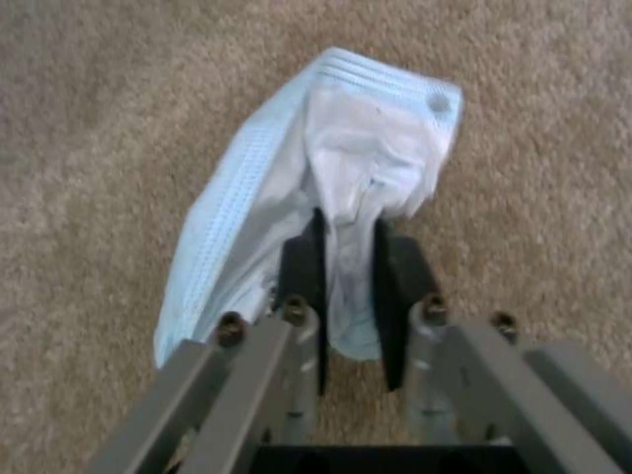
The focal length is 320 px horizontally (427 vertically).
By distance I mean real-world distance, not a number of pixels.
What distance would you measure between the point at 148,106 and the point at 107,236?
51mm

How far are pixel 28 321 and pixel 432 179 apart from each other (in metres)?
0.182

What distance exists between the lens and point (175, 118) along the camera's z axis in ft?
0.509

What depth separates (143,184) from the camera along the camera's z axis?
0.496ft

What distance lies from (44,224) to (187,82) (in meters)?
0.083

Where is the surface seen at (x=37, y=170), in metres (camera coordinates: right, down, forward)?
(-0.134, -0.023, 0.153)

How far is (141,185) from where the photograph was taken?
15.1cm

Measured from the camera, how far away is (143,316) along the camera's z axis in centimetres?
14.2

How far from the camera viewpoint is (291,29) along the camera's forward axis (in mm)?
152

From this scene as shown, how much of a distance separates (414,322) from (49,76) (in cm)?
19.1

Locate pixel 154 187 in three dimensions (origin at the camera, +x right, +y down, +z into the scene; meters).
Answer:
(-0.076, -0.017, 0.151)

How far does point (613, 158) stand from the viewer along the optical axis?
0.429 feet

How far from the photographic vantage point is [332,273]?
0.120 meters

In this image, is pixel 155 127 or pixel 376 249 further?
pixel 155 127

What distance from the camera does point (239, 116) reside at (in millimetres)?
153

